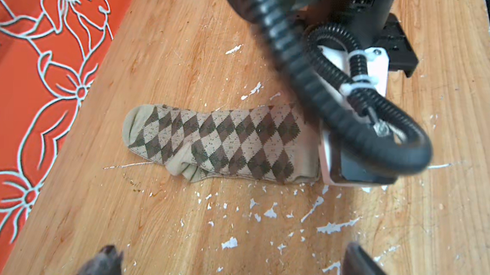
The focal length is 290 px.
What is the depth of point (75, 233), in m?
0.459
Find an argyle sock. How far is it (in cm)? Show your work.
Pixel: (262, 142)
Endpoints: (220, 110), (220, 176)
Span in the image = 176 - 110 = 66 px
Physical span ~ 8.1 cm
Depth = focal length * physical span / span in the image = 290 * 8.1 / 66 = 35.6 cm
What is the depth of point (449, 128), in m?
0.240
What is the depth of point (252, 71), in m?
0.405
